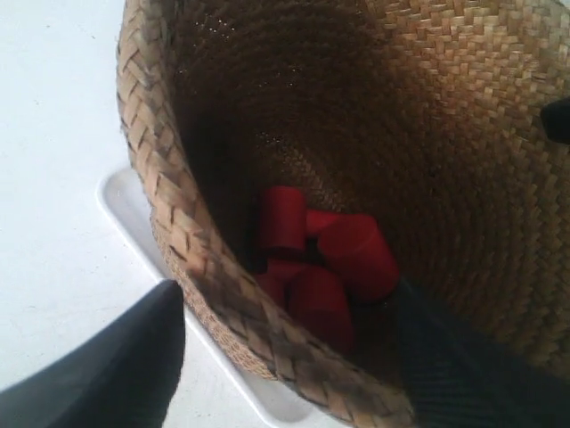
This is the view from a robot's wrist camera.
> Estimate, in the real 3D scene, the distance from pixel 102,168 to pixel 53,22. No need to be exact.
Estimated: 19 centimetres.
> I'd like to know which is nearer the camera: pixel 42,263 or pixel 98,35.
That would be pixel 42,263.
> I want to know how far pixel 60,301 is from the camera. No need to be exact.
The camera is 32 centimetres from pixel 60,301.
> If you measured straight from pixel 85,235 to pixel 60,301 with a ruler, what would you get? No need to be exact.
Somewhere around 6 centimetres.
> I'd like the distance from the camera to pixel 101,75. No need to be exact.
Roughly 44 centimetres.
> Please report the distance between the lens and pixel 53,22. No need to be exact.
The camera is 46 centimetres from pixel 53,22.
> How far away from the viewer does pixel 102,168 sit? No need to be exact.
About 39 centimetres.
